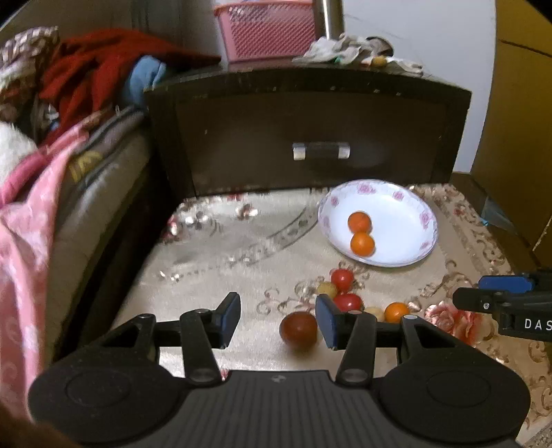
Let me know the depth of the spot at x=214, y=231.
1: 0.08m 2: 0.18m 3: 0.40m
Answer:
3
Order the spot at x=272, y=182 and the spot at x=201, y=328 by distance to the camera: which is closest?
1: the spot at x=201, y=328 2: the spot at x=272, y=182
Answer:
1
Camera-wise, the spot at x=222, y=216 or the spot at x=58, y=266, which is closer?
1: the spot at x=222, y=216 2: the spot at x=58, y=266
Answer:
2
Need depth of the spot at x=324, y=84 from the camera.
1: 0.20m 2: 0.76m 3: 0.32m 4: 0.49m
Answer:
3
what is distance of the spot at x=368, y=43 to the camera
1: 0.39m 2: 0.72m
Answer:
1
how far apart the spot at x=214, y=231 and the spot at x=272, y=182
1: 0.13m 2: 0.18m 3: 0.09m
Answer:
1
